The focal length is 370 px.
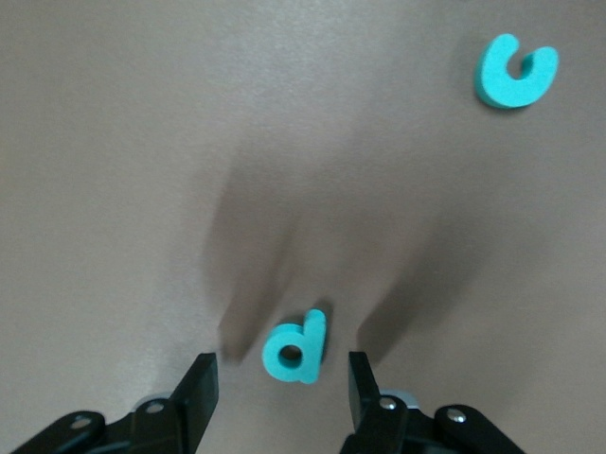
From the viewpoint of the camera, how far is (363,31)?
128 mm

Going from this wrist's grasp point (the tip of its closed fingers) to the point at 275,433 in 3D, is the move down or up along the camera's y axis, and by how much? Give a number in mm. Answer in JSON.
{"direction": "down", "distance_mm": 31}

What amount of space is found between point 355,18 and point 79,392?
196mm

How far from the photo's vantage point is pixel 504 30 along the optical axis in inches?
4.99

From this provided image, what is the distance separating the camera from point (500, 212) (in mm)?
141

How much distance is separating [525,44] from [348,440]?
140mm

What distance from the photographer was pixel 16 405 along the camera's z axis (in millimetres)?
169

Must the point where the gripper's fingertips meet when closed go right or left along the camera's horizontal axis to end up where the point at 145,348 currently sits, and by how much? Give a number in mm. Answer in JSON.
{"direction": "left", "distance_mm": 60}

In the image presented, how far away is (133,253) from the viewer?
0.150m

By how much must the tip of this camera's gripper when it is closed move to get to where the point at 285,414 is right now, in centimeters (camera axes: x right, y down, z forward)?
(0.1, 2.1, 0.2)

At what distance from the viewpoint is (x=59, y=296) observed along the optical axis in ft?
0.511

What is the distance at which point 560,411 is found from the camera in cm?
16.1

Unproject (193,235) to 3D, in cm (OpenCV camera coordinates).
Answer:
(-4.5, 0.2, 14.7)

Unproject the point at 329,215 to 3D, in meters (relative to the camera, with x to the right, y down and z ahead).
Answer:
(0.009, -0.006, 0.144)

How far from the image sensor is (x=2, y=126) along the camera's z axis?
14.0cm

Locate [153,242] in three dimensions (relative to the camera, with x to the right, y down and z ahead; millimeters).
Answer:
(-62, 5, 149)

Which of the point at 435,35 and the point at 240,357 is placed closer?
the point at 435,35

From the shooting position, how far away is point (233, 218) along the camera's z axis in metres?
0.145

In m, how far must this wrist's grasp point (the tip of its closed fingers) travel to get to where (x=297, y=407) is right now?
0.018

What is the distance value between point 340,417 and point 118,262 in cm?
11.8

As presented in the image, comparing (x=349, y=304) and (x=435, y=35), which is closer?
(x=435, y=35)

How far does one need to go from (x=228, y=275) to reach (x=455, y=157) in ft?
0.329

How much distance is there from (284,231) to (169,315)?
62 millimetres

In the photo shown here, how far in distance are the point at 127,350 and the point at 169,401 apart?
0.180 ft
